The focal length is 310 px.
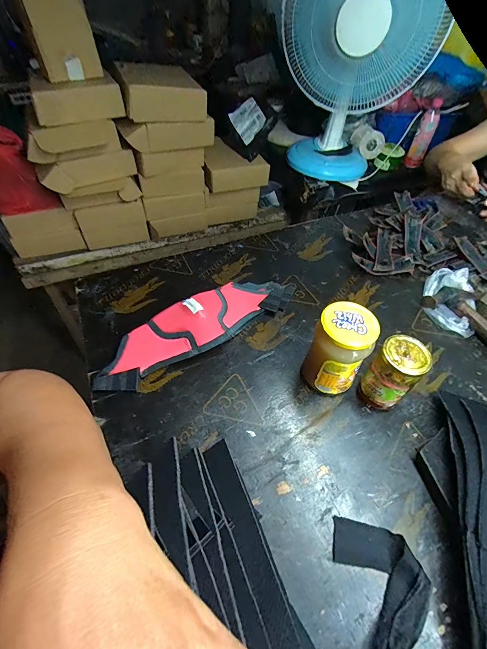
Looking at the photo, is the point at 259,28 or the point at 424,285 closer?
the point at 424,285

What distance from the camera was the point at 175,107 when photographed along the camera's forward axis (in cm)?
83.2

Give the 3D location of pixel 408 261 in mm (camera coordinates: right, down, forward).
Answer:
(335, -128, 626)

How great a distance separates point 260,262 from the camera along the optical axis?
2.139 feet

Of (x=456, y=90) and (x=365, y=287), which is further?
(x=456, y=90)

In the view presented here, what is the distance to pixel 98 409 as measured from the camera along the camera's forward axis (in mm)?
438

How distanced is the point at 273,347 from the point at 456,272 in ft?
1.249

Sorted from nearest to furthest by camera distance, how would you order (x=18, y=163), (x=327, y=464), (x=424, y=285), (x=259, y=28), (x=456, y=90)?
(x=327, y=464) → (x=424, y=285) → (x=18, y=163) → (x=456, y=90) → (x=259, y=28)

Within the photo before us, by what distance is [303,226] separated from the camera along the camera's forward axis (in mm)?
723

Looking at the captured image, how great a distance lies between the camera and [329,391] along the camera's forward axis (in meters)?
0.453

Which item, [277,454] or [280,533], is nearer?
[280,533]

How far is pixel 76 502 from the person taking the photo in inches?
5.72

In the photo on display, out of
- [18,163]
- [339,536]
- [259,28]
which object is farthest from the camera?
[259,28]

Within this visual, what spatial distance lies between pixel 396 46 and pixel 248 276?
72.9 cm

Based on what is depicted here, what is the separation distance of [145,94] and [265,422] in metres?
0.832

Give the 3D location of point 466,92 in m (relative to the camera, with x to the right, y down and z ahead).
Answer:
(0.745, -0.779, 1.033)

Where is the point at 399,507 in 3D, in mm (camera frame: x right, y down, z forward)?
(190, 223, 376)

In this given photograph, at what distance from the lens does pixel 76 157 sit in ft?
2.634

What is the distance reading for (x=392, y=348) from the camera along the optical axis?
38.9 centimetres

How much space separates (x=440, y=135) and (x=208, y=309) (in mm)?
1193

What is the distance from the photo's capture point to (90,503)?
146 millimetres

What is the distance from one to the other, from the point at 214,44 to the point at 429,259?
6.229 ft

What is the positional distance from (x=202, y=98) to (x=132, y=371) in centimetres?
75.6
